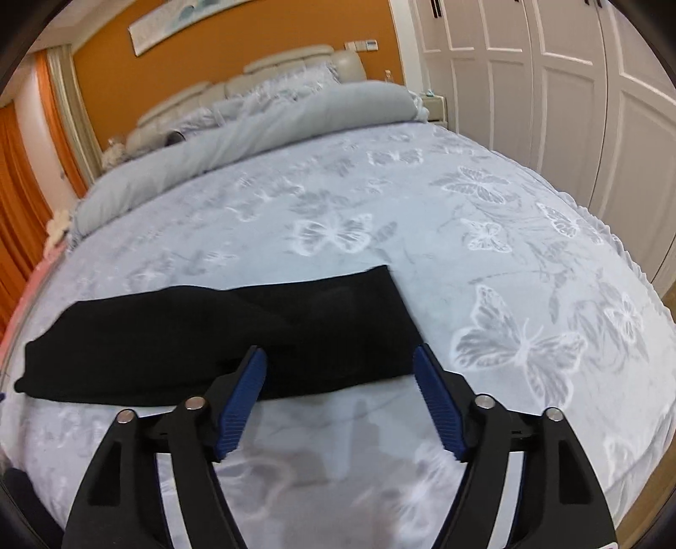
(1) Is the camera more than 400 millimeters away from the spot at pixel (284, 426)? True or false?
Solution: false
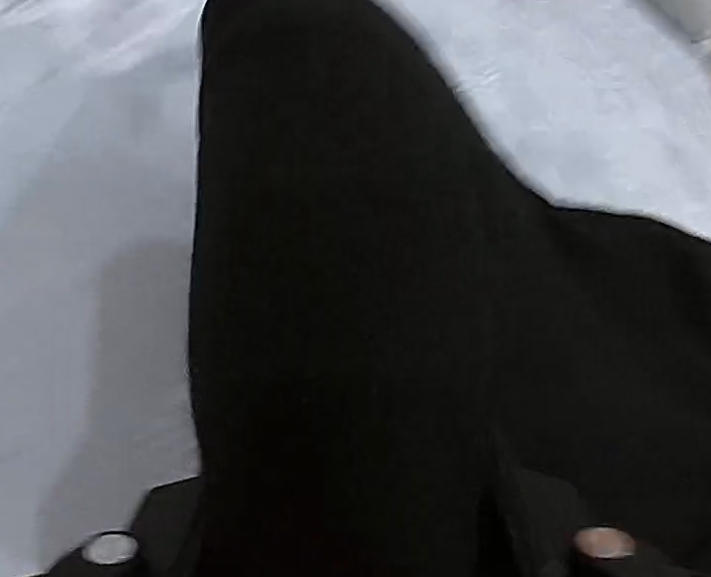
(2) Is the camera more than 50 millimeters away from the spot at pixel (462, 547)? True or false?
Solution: true
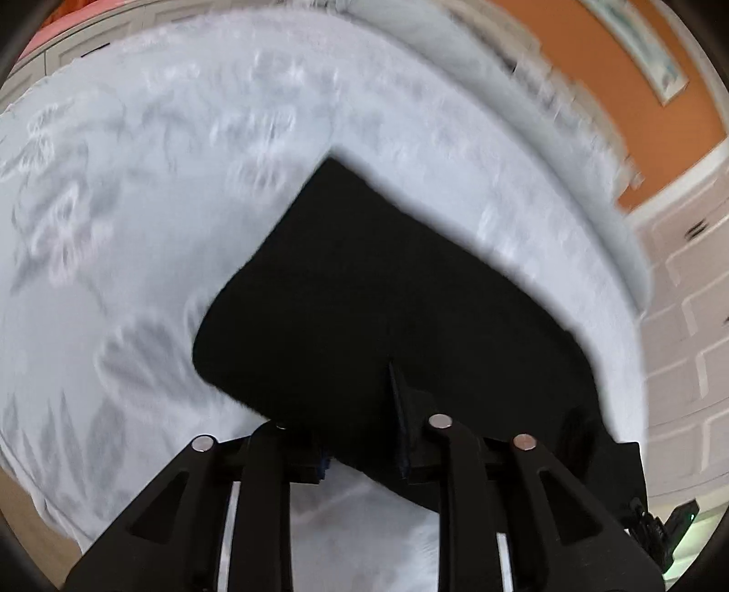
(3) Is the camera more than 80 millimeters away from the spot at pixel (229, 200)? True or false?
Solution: true
